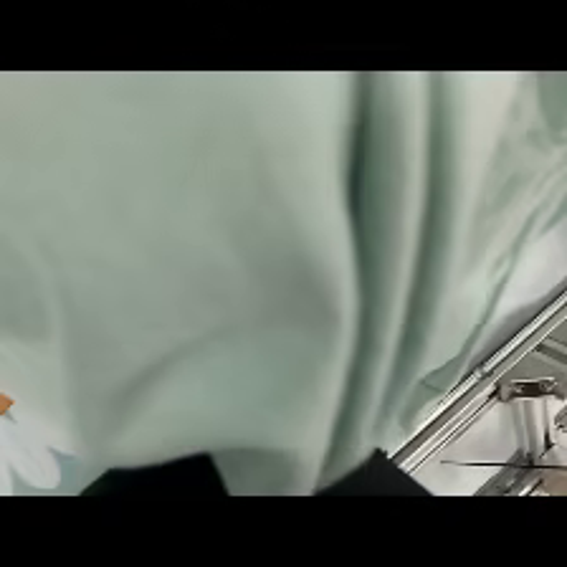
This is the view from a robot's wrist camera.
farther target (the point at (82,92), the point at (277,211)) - the point at (277,211)
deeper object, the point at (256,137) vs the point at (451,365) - the point at (451,365)
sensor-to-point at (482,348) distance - 38.2 cm
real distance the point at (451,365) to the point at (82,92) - 26.6 cm
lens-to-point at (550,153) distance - 34.9 cm
